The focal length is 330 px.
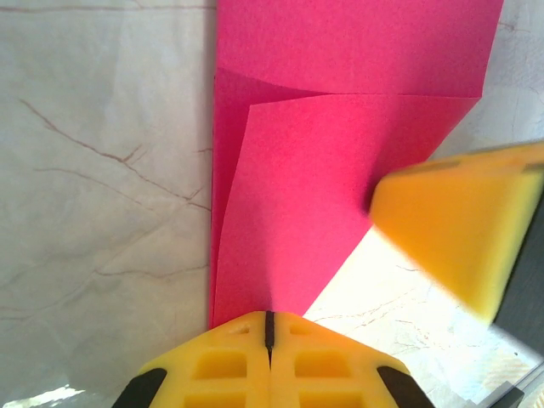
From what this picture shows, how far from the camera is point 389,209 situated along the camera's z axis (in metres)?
0.091

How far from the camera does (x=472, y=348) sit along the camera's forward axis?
0.745ft

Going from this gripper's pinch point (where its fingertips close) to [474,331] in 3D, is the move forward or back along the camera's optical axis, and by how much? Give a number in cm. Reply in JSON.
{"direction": "forward", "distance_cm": 12.4}

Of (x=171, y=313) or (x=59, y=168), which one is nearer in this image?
(x=59, y=168)

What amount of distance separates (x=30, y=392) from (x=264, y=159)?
0.065 metres

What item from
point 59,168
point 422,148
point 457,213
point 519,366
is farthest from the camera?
point 519,366

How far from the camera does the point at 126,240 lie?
6.3 cm

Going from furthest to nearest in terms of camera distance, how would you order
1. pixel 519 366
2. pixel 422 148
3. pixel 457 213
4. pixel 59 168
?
pixel 519 366 → pixel 422 148 → pixel 457 213 → pixel 59 168

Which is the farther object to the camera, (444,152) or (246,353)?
(444,152)

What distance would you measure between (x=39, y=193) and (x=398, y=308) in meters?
0.133

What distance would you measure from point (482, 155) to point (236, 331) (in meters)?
0.083

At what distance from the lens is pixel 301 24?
6.6 cm

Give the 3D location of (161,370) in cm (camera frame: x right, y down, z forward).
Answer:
(-2.0, 3.1, 6.3)

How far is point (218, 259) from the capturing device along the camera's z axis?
76 mm

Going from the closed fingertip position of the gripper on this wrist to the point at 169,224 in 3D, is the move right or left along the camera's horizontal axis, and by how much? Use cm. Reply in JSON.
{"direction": "left", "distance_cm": 2.0}

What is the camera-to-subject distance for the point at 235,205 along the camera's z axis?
7.3cm

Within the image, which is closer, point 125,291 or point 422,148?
point 125,291

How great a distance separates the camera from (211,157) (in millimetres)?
67

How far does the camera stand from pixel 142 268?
0.067 metres

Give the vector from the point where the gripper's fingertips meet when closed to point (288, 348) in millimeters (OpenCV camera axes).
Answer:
(4, -5, -23)

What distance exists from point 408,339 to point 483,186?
0.370 ft

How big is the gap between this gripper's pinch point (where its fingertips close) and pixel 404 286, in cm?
6.9

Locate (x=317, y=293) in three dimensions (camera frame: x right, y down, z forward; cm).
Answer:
(1.5, 2.7, 10.2)

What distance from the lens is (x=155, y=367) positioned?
63 millimetres

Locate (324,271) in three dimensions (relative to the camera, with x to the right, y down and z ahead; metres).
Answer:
(0.017, 0.020, 0.100)
